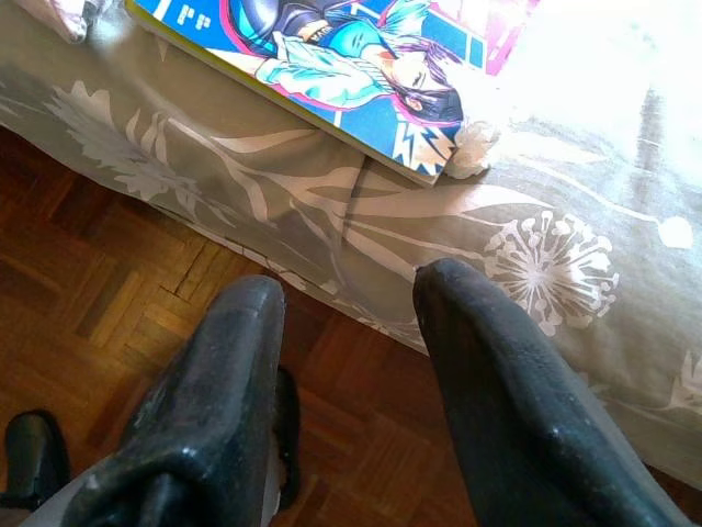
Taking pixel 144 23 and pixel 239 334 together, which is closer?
pixel 239 334

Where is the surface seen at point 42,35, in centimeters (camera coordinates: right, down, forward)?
(-19.4, -14.3, 28.1)

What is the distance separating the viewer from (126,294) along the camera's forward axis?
69.7 cm

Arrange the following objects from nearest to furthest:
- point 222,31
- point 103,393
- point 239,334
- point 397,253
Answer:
point 239,334, point 222,31, point 397,253, point 103,393

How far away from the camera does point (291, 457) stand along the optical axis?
2.187 feet

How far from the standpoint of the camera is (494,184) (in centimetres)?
28.3

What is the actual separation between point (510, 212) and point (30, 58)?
333mm

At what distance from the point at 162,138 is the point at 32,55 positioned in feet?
0.32

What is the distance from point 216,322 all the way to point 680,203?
32.4 centimetres

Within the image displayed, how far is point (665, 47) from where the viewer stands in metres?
0.30

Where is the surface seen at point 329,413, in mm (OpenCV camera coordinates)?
(-30, 245, 706)

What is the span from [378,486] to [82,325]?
53.5 centimetres

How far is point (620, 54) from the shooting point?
0.29 meters

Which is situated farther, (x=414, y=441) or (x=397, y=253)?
(x=414, y=441)

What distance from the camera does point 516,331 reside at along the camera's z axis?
6.6cm

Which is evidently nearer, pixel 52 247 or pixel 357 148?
pixel 357 148

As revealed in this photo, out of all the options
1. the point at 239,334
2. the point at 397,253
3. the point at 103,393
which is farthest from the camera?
the point at 103,393

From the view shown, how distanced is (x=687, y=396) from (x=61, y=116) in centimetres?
49.9

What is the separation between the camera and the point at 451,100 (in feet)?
0.88

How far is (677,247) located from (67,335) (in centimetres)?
78.7

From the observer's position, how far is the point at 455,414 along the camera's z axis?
0.08 metres

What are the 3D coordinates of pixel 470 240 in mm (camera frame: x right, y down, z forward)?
(80, -12, 290)

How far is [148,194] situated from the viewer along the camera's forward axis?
1.422ft
